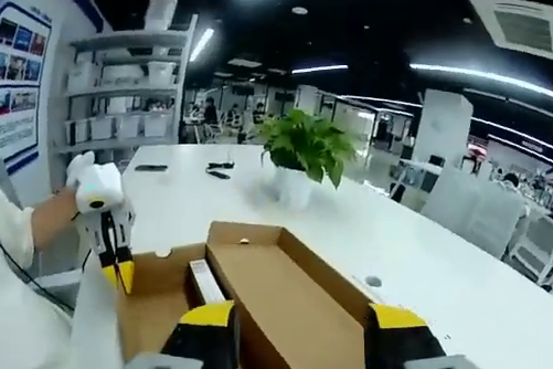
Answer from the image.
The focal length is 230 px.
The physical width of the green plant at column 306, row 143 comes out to 19.1 centimetres.
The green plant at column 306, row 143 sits 72.6 centimetres from the camera.
